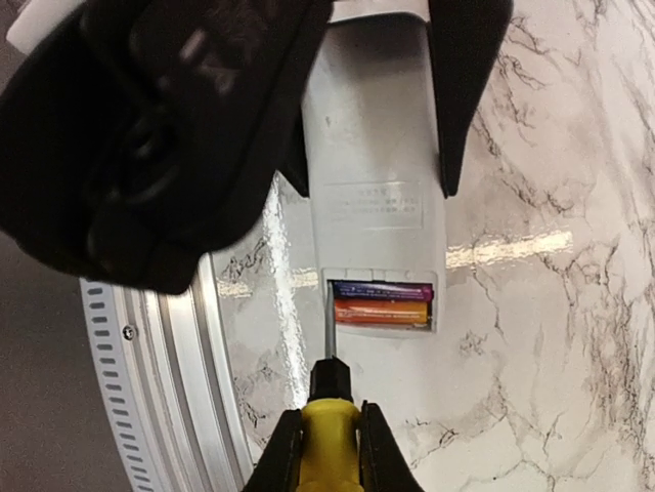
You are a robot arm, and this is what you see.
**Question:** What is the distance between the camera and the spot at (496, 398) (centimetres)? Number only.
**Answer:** 17.7

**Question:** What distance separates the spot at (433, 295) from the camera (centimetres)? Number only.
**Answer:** 13.4

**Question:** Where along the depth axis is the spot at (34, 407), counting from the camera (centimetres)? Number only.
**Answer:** 25.2

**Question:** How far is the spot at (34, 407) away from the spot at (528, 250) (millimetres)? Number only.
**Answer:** 448

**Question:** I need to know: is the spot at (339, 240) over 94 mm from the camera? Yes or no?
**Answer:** yes

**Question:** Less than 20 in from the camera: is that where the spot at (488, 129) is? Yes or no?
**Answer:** yes

